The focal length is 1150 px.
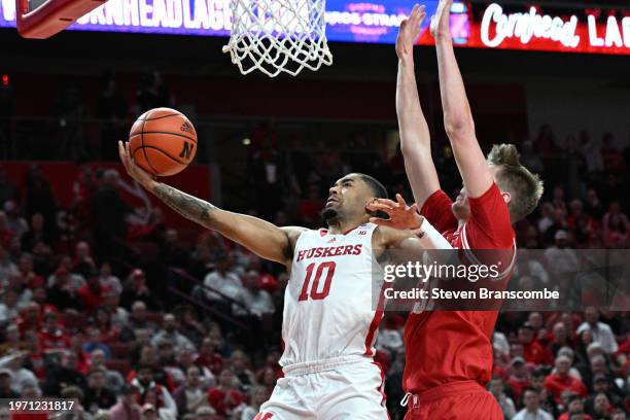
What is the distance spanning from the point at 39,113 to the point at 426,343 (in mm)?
13104

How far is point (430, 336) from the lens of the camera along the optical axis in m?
4.79

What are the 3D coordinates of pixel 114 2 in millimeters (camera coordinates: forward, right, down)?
(10781, -1885, -1953)

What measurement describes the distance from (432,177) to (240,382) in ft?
19.6

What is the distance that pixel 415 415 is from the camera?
4762mm

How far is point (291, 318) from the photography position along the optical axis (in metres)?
5.20

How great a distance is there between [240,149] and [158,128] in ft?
36.1

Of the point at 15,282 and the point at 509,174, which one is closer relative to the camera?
the point at 509,174

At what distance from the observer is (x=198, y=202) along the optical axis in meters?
5.29

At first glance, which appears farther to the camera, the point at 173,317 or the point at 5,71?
the point at 5,71

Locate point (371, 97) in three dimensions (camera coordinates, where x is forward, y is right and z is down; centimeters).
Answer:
(1925, 94, -189)

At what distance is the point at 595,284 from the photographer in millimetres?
13516

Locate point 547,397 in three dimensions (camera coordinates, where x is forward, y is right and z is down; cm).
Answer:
(1095, 222, 180)

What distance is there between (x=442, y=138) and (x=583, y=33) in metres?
4.25

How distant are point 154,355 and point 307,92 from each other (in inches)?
361

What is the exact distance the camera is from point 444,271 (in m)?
4.98

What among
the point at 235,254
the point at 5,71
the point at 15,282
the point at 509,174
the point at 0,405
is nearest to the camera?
the point at 509,174

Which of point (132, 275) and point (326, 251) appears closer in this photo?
point (326, 251)

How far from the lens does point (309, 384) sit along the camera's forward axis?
5059 mm

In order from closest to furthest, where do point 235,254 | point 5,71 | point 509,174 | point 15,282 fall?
point 509,174 < point 15,282 < point 235,254 < point 5,71

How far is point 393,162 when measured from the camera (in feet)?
53.4

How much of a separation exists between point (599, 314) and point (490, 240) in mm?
9243

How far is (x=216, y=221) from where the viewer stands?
5258 millimetres
